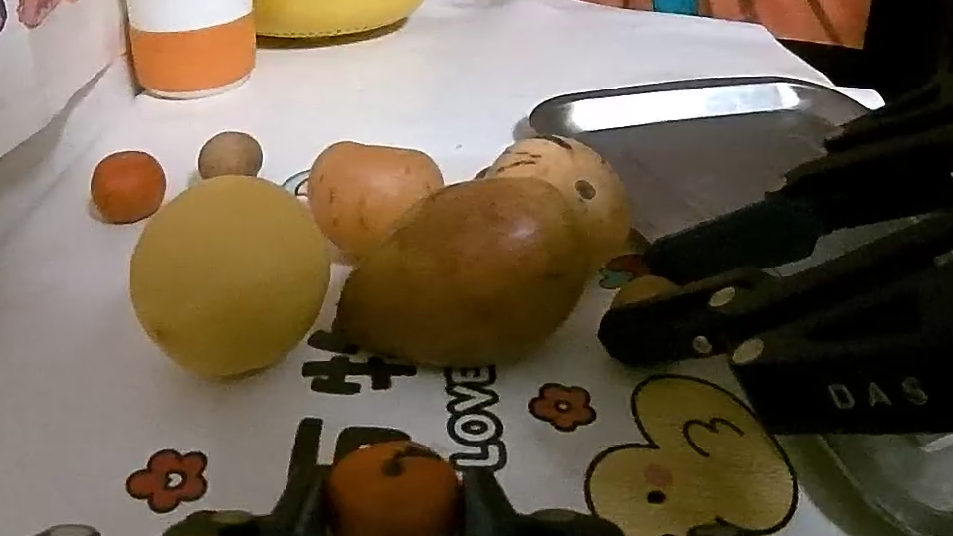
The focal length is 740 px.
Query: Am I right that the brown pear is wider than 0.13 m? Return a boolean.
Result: False
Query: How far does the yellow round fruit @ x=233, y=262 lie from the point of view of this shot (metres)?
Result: 0.191 m
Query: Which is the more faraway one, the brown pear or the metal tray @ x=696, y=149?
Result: The metal tray
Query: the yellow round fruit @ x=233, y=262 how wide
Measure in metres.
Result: 0.057 m
